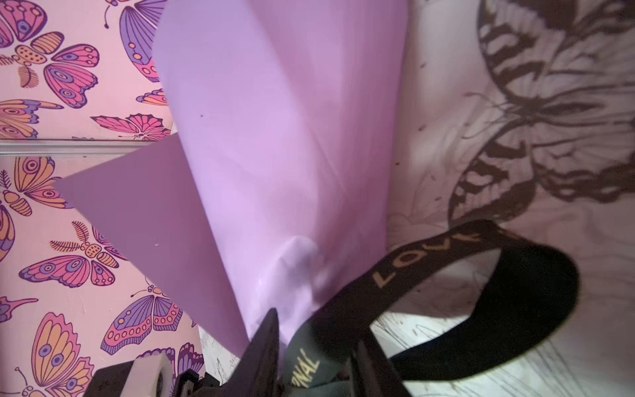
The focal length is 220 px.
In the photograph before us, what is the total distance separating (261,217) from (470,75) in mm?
100

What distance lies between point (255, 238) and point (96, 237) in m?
0.739

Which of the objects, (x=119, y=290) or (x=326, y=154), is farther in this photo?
(x=119, y=290)

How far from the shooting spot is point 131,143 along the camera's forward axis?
66.5 centimetres

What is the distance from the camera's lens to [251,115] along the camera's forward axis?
3.76 inches

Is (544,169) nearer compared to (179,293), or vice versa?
(544,169)

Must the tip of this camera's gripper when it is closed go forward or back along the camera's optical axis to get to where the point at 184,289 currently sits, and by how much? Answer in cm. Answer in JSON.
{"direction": "forward", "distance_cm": 3.4}

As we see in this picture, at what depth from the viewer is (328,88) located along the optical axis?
0.084 meters

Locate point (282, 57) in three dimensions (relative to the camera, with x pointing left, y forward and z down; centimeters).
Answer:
(1.1, 8.5, -4.9)

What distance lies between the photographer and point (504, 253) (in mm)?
84

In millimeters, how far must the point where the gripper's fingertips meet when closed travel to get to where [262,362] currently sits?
32

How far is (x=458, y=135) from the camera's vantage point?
3.58 inches

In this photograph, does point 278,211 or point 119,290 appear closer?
point 278,211

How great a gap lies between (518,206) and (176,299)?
0.535 feet

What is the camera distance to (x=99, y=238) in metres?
0.597

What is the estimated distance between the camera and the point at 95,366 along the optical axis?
1.773 feet

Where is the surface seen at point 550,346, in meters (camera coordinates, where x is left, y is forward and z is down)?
(-0.083, 0.077, 0.049)

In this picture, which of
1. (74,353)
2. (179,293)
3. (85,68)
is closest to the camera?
(179,293)

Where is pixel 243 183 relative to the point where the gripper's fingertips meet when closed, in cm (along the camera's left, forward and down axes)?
(3.1, 0.9, -5.5)

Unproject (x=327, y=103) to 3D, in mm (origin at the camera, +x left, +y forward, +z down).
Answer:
(-6, 84, -32)

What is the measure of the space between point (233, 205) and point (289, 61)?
0.215ft

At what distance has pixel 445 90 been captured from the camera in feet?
0.304

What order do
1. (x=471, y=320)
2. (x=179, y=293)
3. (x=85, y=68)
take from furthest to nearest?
(x=85, y=68), (x=179, y=293), (x=471, y=320)

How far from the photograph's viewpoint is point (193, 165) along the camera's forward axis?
12.6 cm

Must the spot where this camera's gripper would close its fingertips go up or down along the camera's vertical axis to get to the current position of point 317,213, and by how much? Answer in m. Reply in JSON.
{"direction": "up", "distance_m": 0.043}

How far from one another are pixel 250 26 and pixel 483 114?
0.314 ft

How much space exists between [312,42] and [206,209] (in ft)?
0.321
